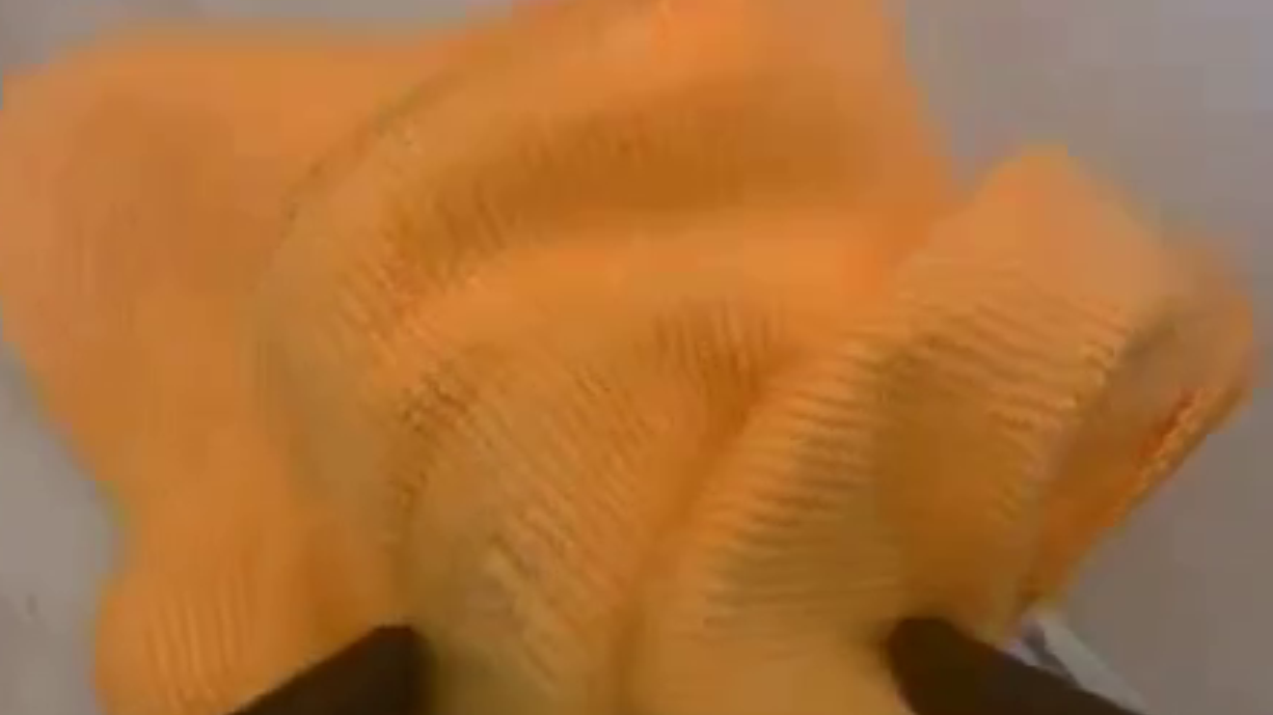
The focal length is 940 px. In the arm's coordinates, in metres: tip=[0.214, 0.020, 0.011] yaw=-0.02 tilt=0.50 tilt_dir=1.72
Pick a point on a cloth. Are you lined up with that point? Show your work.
Cloth: pixel (617, 406)
Where the gripper would land: (655, 659)
Error right in the image ≈ -0.004 m
Error up in the image ≈ 0.027 m
Image right, in the arm's axes = (cos(yaw), sin(yaw)) = (cos(-0.02), sin(-0.02)) = (1.000, -0.020)
Image up, in the arm's axes = (-sin(yaw), cos(yaw)) = (0.020, 1.000)
Move = error right × image right + error up × image up = -0.004 × (1.000, -0.020) + 0.027 × (0.020, 1.000) = (-0.003, 0.027) m
Goal = tip + move = (0.214, 0.020) + (-0.003, 0.027) = (0.211, 0.047) m
Length of the move = √((-0.003)² + 0.027²) = 0.027 m
Lined up (within 0.02 m)? 0.027 ≥ 0.02, so no
